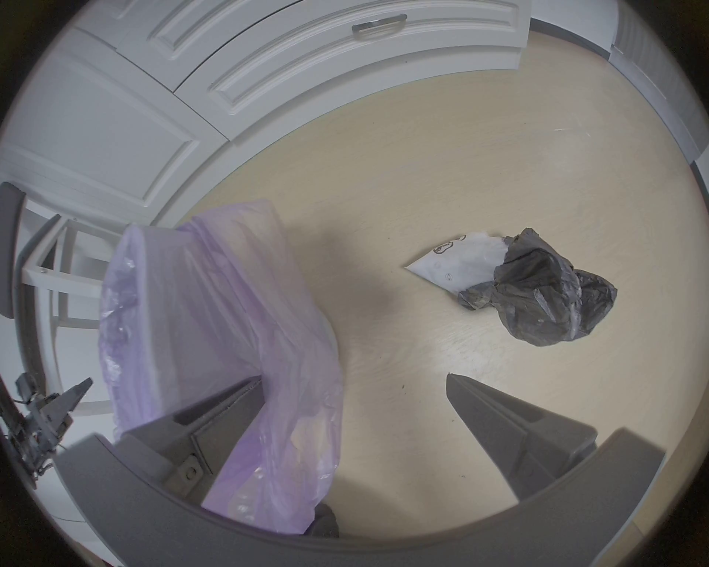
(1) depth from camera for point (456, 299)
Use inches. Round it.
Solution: The depth is 9 in.
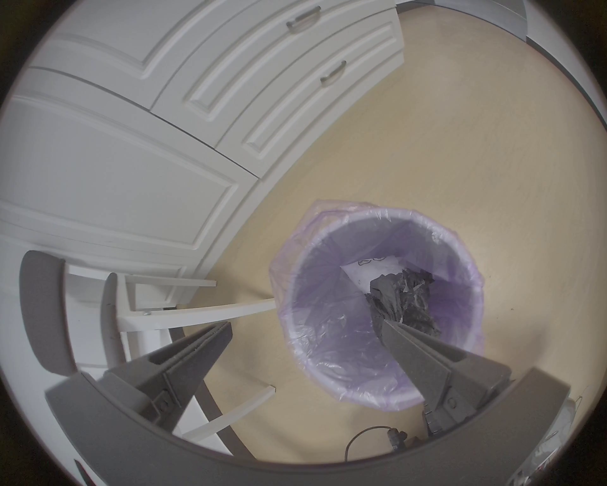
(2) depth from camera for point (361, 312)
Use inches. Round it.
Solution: The depth is 9 in.
